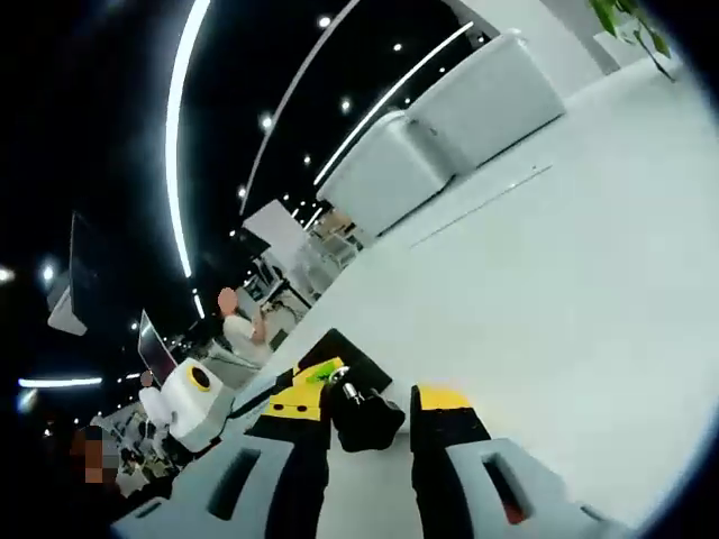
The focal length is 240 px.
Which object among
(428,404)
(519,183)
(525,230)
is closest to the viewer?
(428,404)

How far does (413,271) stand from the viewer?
1.077 feet

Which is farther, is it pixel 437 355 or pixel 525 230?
pixel 525 230

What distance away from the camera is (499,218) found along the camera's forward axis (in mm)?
245

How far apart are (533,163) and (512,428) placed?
0.37 metres

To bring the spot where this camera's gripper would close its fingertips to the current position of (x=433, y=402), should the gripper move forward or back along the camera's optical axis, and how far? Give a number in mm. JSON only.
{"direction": "back", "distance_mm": 48}

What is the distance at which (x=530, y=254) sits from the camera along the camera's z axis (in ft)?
0.51

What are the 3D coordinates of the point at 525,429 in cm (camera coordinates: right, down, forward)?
(6.6, 6.8, 6.7)

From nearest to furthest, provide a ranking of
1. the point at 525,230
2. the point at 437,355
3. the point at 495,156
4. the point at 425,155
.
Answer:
the point at 437,355 → the point at 525,230 → the point at 495,156 → the point at 425,155

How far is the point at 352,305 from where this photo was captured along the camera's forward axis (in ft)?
1.37

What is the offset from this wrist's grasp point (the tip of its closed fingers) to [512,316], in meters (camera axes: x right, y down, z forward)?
(0.078, -0.027, 0.000)

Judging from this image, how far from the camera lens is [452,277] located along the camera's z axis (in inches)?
9.05

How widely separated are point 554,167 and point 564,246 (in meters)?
0.17

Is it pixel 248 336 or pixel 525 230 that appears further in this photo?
pixel 248 336

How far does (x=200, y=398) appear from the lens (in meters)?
0.14

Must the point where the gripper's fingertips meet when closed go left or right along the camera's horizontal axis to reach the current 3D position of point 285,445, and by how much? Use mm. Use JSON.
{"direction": "left", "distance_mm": 36}

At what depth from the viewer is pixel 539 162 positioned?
263 millimetres

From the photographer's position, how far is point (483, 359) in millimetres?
121

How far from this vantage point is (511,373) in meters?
0.10

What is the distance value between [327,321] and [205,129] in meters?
3.08

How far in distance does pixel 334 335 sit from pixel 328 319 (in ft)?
0.87

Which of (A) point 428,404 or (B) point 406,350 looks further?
(B) point 406,350

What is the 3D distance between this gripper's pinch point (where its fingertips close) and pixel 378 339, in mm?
118

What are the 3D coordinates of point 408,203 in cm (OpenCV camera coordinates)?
(12.2, -21.5, 73.9)

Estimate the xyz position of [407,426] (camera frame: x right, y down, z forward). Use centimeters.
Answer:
(2.2, 9.4, 11.9)

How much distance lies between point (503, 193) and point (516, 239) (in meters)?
0.14
